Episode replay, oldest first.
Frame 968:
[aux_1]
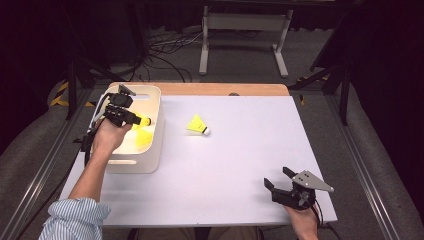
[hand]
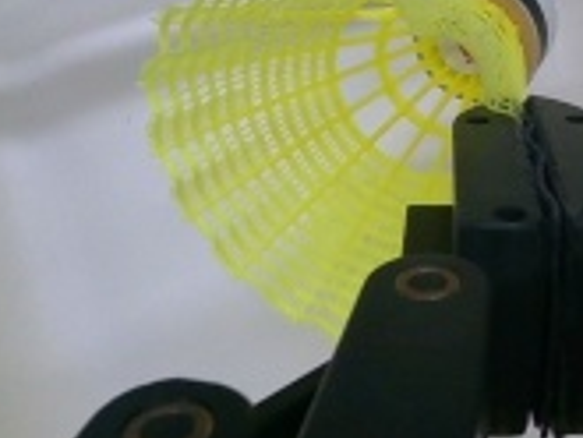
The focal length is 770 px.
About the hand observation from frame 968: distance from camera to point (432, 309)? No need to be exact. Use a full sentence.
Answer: From where the picture was taken, point (432, 309) is about 3 inches away.
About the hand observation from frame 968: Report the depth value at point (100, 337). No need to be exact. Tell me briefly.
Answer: The depth of point (100, 337) is 8 inches.
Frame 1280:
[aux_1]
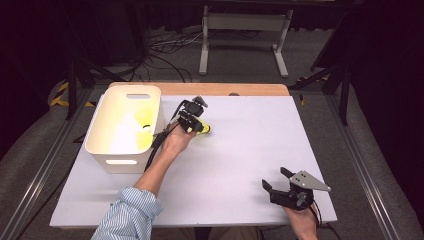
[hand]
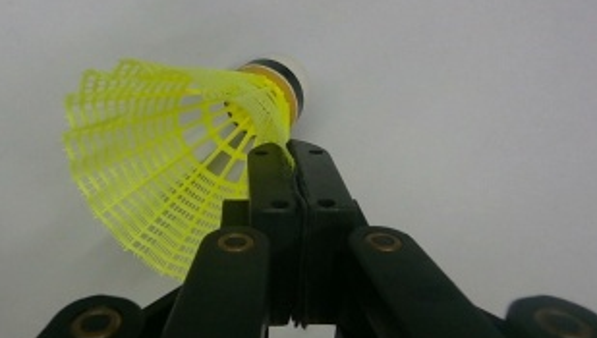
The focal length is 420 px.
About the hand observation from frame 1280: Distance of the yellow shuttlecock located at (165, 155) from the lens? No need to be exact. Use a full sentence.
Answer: The camera is separated from the yellow shuttlecock located at (165, 155) by 6 inches.
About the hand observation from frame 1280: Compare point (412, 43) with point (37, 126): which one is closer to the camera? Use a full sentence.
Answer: In the comparison between point (412, 43) and point (37, 126), the closer to the camera is point (37, 126).
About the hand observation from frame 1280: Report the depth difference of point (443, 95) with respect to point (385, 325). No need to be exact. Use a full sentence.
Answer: How much farther point (443, 95) is than point (385, 325) from the camera: 5 inches.
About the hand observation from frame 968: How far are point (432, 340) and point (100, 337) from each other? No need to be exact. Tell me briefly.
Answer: The straight-line distance between point (432, 340) and point (100, 337) is 6 inches.
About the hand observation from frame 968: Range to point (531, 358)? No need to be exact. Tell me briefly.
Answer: The camera's distance to point (531, 358) comes out to 3 inches.
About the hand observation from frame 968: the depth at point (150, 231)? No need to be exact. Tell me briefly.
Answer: The image puts point (150, 231) at a depth of 8 inches.
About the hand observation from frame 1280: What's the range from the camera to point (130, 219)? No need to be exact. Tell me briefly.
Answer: By my estimate, point (130, 219) is 5 inches from the camera.
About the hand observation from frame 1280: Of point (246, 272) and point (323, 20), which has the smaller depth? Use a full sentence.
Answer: The nearer to the camera, of point (246, 272) and point (323, 20), is point (246, 272).
